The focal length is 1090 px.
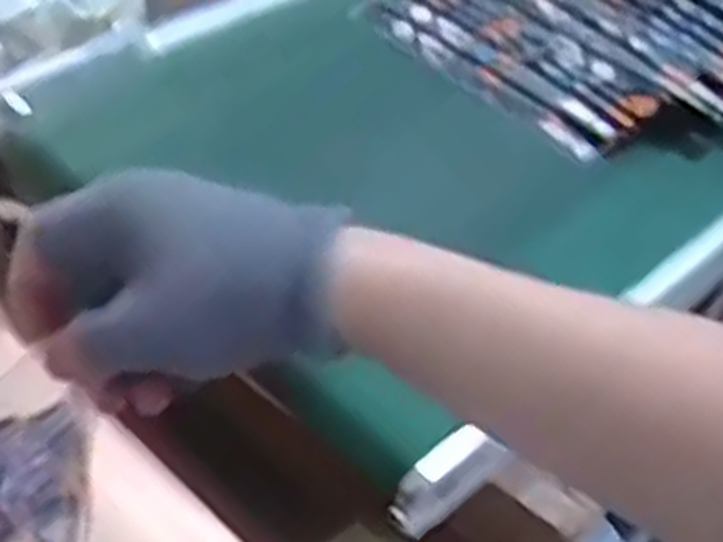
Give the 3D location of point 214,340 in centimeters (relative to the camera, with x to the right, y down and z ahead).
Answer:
(-4.9, 2.3, 36.2)

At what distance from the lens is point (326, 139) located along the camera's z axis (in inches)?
45.76

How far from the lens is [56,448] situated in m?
0.394

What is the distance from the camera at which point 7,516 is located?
1.218ft

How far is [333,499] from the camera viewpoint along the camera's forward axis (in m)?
0.813

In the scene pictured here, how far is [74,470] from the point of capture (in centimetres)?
39.4

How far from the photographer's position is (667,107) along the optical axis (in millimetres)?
775

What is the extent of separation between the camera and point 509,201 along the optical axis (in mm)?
1091

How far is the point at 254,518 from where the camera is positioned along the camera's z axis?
2.637 feet

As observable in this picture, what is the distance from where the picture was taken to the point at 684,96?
0.785 metres

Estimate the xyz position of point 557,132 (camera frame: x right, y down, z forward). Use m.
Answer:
(0.138, -0.097, 0.774)
